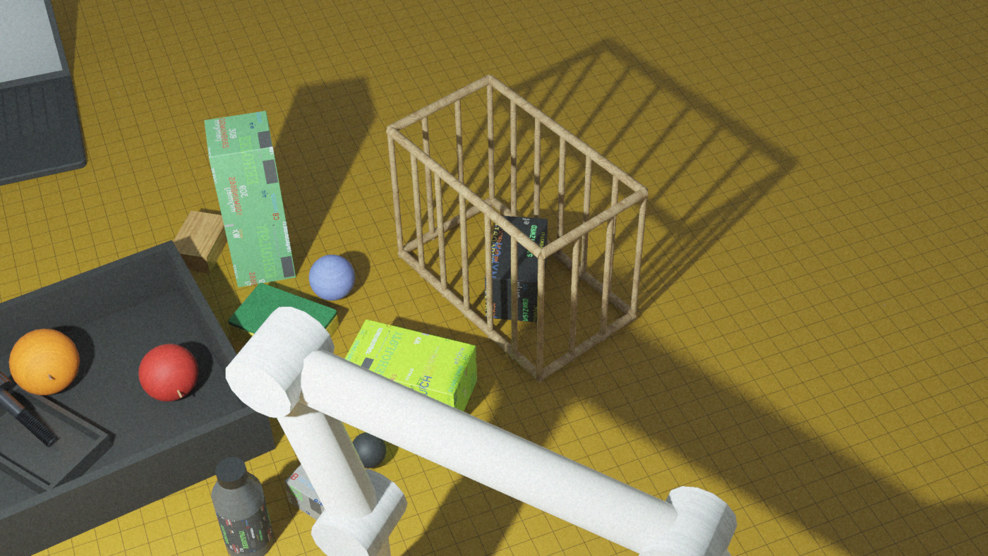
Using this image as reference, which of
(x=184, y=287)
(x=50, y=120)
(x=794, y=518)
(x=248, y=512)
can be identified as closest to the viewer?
(x=248, y=512)

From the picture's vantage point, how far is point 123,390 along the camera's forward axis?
59.54 inches

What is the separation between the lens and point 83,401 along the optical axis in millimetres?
1502

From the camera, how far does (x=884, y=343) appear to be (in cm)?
155.0

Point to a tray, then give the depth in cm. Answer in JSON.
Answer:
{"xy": [41, 458], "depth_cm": 144.2}

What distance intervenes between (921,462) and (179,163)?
1.04 meters

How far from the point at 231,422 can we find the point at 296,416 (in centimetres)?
33.1

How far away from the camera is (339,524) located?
3.789ft

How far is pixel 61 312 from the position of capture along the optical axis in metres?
1.55

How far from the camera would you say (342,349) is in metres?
1.56

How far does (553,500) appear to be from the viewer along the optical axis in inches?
41.44

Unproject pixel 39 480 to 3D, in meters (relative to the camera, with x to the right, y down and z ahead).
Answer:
(-0.491, 0.218, 1.399)

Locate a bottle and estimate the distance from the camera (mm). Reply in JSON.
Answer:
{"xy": [241, 509], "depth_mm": 1290}

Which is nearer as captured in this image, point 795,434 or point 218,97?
point 795,434

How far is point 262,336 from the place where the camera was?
1.06m

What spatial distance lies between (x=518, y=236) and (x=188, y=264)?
49.1 centimetres

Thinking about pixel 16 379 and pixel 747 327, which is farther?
pixel 747 327

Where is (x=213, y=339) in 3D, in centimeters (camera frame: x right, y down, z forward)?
(-32.3, 7.0, 149.4)

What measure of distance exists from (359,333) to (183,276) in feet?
0.75
